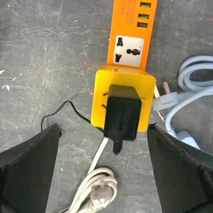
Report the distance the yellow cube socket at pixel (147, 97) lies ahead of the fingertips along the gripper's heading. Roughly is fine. Close to 5cm.
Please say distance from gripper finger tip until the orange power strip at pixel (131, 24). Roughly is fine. roughly 14cm
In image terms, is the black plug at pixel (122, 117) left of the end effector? No.
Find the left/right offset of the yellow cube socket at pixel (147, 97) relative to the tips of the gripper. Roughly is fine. About 4cm to the right.
